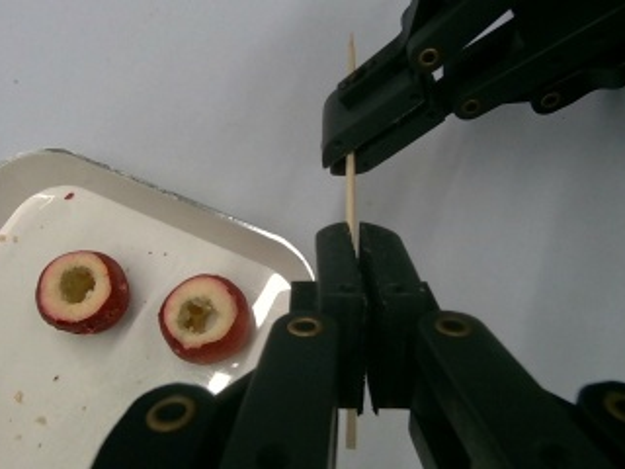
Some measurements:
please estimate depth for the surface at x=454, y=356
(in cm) 6.2 centimetres
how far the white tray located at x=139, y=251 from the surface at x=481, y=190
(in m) 0.147 metres
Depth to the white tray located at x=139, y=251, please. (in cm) 17.4 centimetres
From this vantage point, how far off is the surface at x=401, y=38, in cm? 12.2 centimetres
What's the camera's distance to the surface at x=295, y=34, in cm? 22.3 centimetres
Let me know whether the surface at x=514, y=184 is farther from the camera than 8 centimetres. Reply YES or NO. YES
